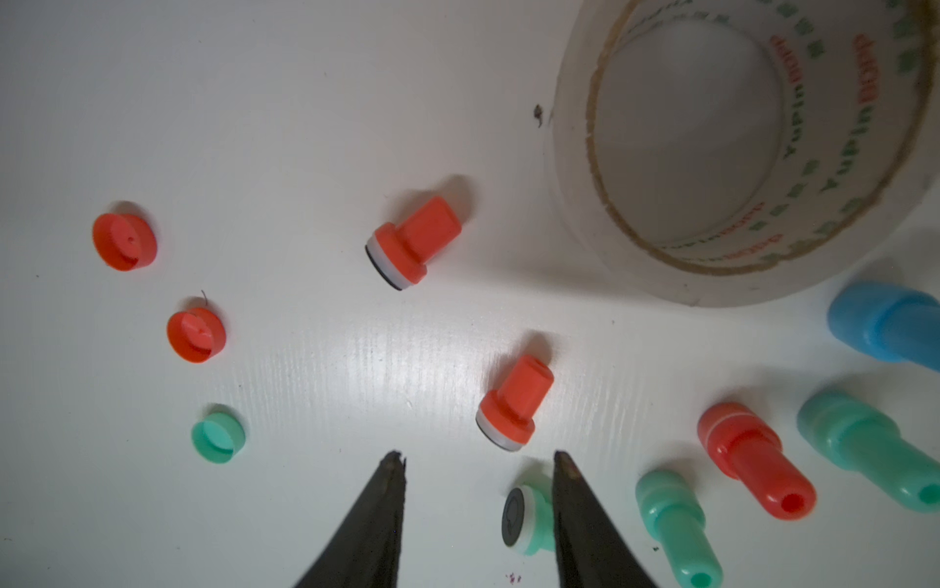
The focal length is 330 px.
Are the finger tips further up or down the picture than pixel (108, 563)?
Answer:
Up
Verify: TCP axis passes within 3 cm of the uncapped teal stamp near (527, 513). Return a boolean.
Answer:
False
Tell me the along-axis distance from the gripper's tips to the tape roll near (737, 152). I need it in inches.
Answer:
3
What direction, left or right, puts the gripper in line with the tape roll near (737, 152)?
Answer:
right
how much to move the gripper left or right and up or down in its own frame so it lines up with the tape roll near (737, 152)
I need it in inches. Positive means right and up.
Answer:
[4, 3]
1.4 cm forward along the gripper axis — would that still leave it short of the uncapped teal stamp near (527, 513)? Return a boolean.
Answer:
True
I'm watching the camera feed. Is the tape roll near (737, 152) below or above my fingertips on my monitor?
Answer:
Above
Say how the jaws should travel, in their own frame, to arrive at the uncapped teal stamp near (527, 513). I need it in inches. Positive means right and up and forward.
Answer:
[1, -3, 1]
